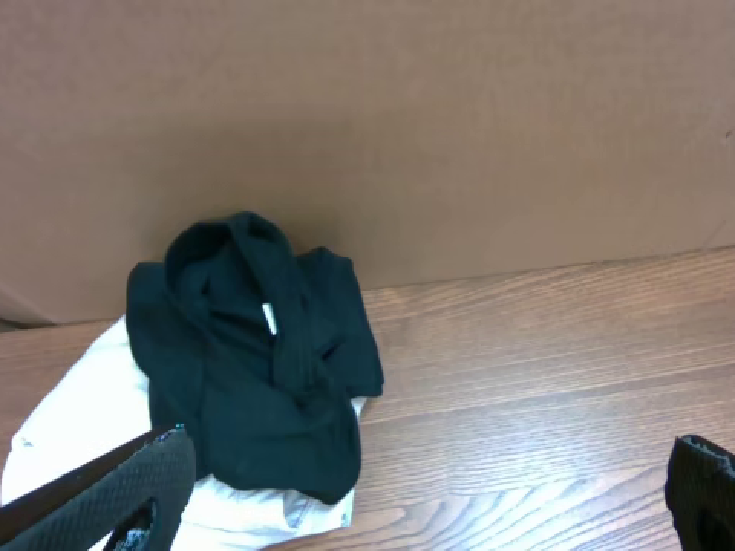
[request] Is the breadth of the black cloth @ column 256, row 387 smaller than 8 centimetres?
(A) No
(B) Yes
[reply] A
